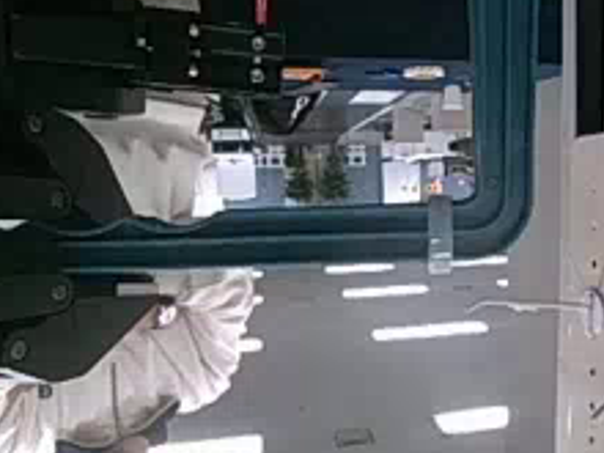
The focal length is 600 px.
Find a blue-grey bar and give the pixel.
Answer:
(520, 100)

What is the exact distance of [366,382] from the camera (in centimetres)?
361.5

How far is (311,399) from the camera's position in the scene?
140.60 inches

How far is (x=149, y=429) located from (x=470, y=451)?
257.3cm

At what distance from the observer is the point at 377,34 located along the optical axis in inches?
61.55

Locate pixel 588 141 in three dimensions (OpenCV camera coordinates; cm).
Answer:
(21.9, -6.6, 43.2)

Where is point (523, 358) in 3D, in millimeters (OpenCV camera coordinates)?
(1242, 744, 3174)

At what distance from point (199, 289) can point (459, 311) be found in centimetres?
322.8

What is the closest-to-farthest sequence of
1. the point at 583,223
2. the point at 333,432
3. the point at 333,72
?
the point at 583,223
the point at 333,72
the point at 333,432

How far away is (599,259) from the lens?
420mm

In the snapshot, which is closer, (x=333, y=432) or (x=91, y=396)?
(x=91, y=396)

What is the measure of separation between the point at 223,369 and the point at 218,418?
2628 millimetres

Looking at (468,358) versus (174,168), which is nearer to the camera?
(174,168)

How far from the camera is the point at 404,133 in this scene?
21.117ft

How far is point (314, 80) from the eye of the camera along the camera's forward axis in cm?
170.0

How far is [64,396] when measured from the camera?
3.352ft

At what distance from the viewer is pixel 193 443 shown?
3430 mm

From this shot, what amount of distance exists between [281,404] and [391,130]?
3711 millimetres
